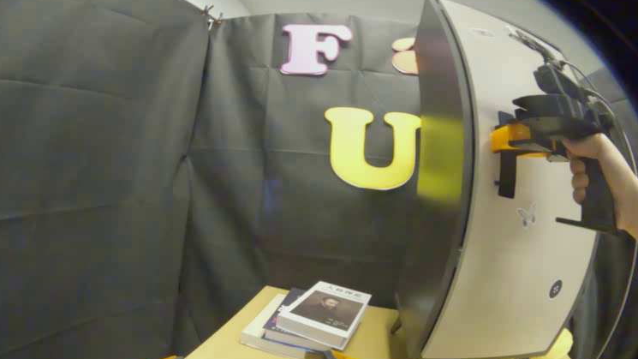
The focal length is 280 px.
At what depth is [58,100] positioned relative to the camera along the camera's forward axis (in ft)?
1.54

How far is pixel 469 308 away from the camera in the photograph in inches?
15.52

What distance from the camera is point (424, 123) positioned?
699mm

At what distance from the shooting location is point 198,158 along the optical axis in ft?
3.22

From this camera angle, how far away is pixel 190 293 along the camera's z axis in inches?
36.87

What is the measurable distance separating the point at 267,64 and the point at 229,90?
0.654 ft

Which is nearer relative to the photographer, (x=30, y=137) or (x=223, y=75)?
(x=30, y=137)

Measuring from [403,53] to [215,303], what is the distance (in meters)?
1.43

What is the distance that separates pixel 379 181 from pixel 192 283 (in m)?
0.85

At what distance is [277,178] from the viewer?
3.159ft

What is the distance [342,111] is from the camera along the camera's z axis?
982 mm

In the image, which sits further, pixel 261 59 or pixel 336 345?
pixel 261 59

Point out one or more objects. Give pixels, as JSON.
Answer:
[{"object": "tall cabinet", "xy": [512, 262]}]

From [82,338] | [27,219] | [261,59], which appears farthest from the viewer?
[261,59]

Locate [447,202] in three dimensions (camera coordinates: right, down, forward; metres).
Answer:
(0.243, 0.036, 0.473)

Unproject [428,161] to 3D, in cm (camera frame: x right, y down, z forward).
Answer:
(27.2, -6.0, 64.1)

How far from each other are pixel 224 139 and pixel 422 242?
0.79 metres

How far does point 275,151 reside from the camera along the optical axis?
38.51 inches
